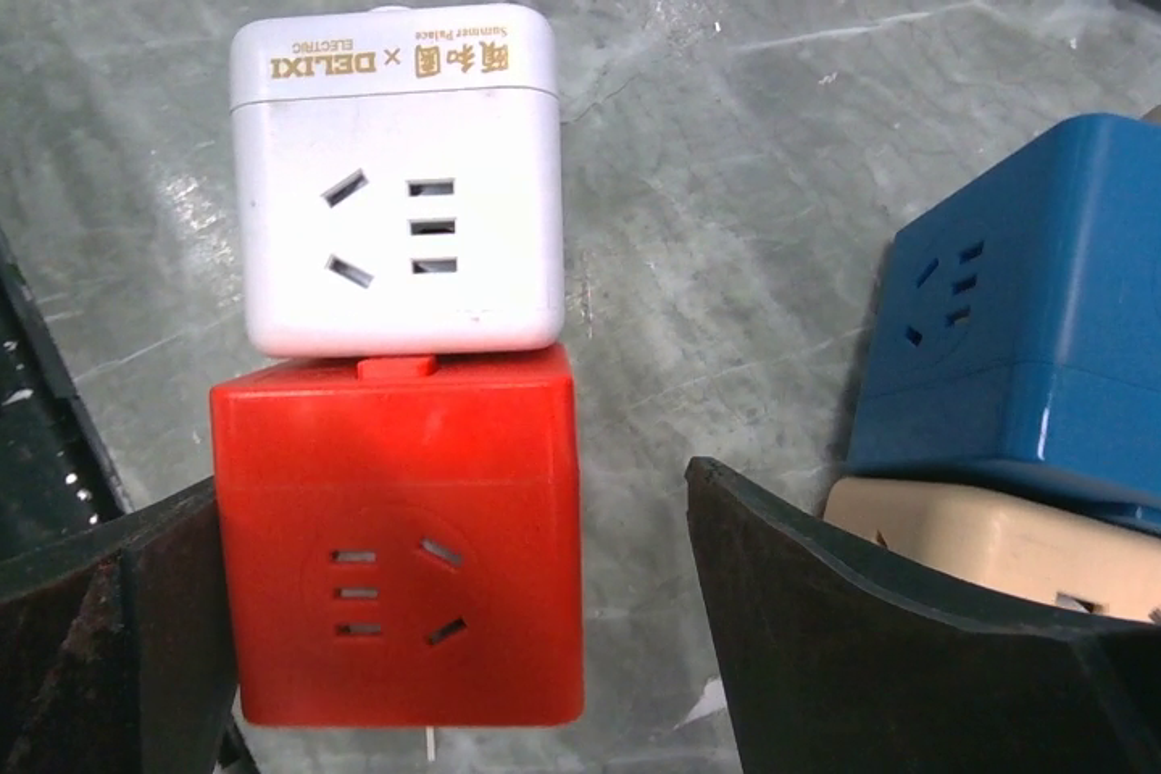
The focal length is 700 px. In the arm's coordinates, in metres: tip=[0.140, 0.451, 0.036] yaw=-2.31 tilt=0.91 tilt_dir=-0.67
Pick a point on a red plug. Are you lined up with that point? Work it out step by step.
Red plug: pixel (399, 458)
Spot straight below the gripper: (482, 471)
Error right in the picture ~ -0.008 m
Error up in the picture ~ 0.005 m
Picture right, in the arm's axes = (cos(yaw), sin(yaw)) = (cos(-2.31), sin(-2.31)) = (-0.674, -0.739)
Picture up, in the arm's axes = (-sin(yaw), cos(yaw)) = (0.739, -0.674)
Move = error right * picture right + error up * picture up = -0.008 * (-0.674, -0.739) + 0.005 * (0.739, -0.674) = (0.009, 0.003) m
Goal = tip + move = (0.140, 0.451) + (0.009, 0.003) = (0.149, 0.454) m
Length of the move = sqrt(0.009**2 + 0.003**2) = 0.009 m
Lined up (within 0.02 m)? 0.009 < 0.02, so yes
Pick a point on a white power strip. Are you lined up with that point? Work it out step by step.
White power strip: pixel (399, 176)
Spot straight below the gripper: (482, 471)
Error right in the picture ~ -0.009 m
Error up in the picture ~ 0.051 m
Picture right, in the arm's axes = (cos(yaw), sin(yaw)) = (cos(-2.31), sin(-2.31)) = (-0.674, -0.739)
Picture up, in the arm's axes = (-sin(yaw), cos(yaw)) = (0.739, -0.674)
Move = error right * picture right + error up * picture up = -0.009 * (-0.674, -0.739) + 0.051 * (0.739, -0.674) = (0.044, -0.028) m
Goal = tip + move = (0.140, 0.451) + (0.044, -0.028) = (0.184, 0.423) m
Length of the move = sqrt(0.044**2 + (-0.028)**2) = 0.052 m
Lined up (within 0.02 m)? 0.052 >= 0.02, so no
